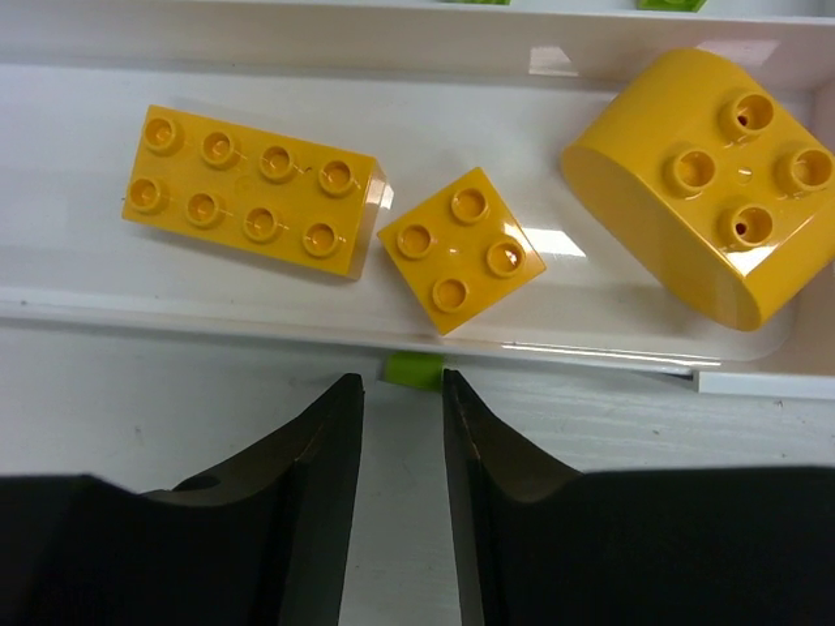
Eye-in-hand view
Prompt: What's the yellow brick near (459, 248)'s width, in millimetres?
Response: 31mm.

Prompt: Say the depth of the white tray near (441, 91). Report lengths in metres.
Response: 0.149m.

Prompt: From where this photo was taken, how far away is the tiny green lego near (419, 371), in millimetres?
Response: 149mm.

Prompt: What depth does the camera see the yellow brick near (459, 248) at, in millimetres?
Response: 130mm.

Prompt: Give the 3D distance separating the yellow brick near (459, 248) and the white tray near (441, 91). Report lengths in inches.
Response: 2.1in.

